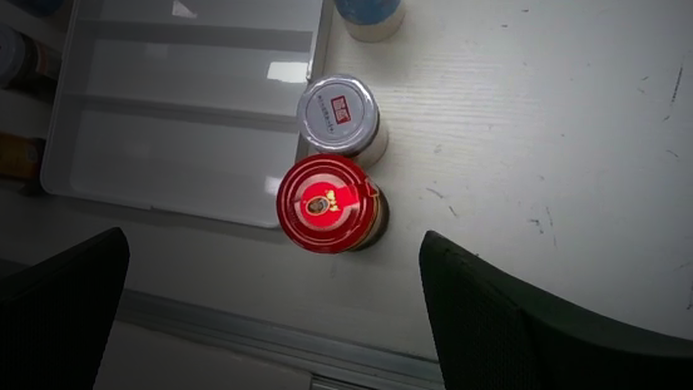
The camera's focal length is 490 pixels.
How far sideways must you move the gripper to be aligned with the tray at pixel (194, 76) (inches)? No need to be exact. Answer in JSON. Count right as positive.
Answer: {"right_in": -4}
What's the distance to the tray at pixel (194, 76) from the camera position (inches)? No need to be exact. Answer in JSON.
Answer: {"estimate_in": 20}
